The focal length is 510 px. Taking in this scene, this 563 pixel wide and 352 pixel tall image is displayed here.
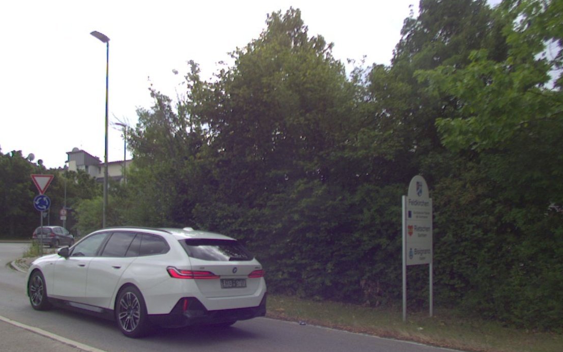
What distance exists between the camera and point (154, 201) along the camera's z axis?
13.8m

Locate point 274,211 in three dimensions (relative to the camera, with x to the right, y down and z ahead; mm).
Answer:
(-175, 791, 11635)

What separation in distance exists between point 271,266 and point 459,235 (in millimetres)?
4953

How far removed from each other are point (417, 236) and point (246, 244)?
5.17 meters

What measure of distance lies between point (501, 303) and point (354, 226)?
3097 millimetres

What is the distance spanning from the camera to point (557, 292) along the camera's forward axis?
876 centimetres

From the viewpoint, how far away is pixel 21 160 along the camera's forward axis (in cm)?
4862

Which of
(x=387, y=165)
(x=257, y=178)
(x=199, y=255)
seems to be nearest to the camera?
(x=199, y=255)

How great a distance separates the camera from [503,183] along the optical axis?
1076 centimetres

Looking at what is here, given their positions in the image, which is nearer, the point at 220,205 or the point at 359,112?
the point at 359,112

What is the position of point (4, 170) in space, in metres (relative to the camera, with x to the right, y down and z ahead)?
(-27.52, -0.59, 48.02)

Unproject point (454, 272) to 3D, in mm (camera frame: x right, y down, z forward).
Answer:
(3341, 1842, 10346)

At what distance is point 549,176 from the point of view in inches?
373

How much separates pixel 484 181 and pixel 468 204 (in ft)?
1.67

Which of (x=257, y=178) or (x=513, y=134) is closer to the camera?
(x=513, y=134)

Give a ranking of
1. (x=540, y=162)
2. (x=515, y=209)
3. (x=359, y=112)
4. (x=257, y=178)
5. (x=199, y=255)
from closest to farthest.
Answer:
(x=199, y=255) → (x=540, y=162) → (x=515, y=209) → (x=359, y=112) → (x=257, y=178)

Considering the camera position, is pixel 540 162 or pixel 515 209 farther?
pixel 515 209

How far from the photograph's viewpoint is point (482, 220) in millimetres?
9998

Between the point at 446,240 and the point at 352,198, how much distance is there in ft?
6.56

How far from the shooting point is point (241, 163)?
1232 centimetres

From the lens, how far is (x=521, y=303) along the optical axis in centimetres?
934

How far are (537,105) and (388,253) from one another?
4.05 metres

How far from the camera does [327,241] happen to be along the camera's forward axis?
11089mm
